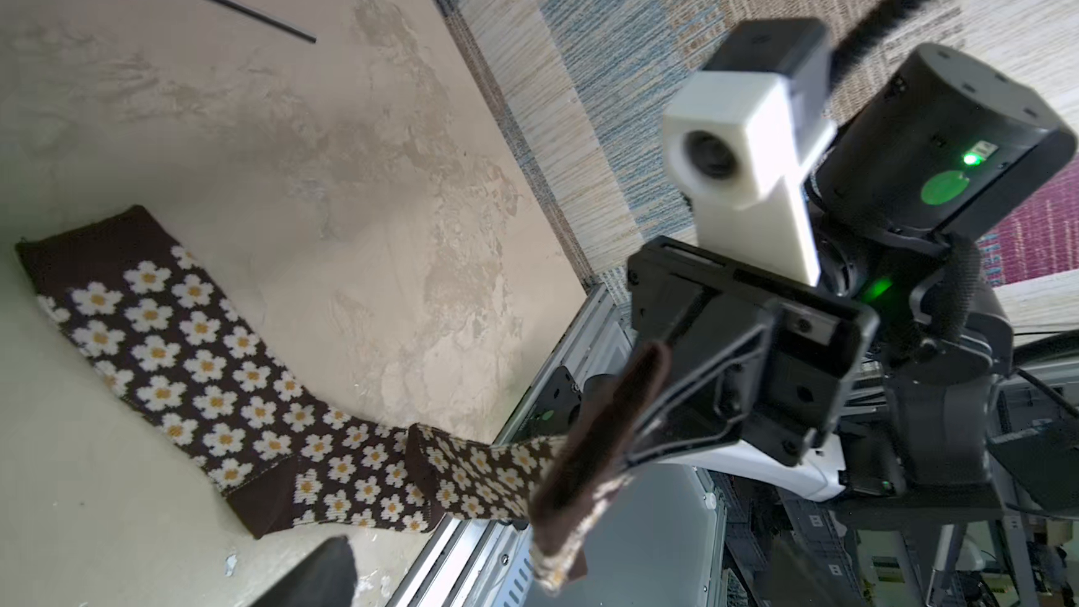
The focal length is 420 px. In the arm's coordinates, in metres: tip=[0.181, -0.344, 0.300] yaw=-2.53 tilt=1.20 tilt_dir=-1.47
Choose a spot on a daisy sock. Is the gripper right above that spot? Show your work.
Daisy sock: at (298, 462)
Going straight down, the gripper lands at: (212, 559)
Gap right in the picture ~ 0.032 m
Gap up in the picture ~ 0.058 m
Picture right, in the arm's axes = (cos(yaw), sin(yaw)) = (cos(-2.53), sin(-2.53)) = (-0.819, -0.574)
Picture up, in the arm's axes = (-sin(yaw), cos(yaw)) = (0.574, -0.819)
Move = gap right * picture right + gap up * picture up = 0.032 * (-0.819, -0.574) + 0.058 * (0.574, -0.819) = (0.007, -0.066) m
Goal = tip + move = (0.181, -0.344) + (0.007, -0.066) = (0.188, -0.410) m
Length of the move = sqrt(0.007**2 + (-0.066)**2) = 0.066 m
Lined up (within 0.02 m)? 0.066 >= 0.02, so no
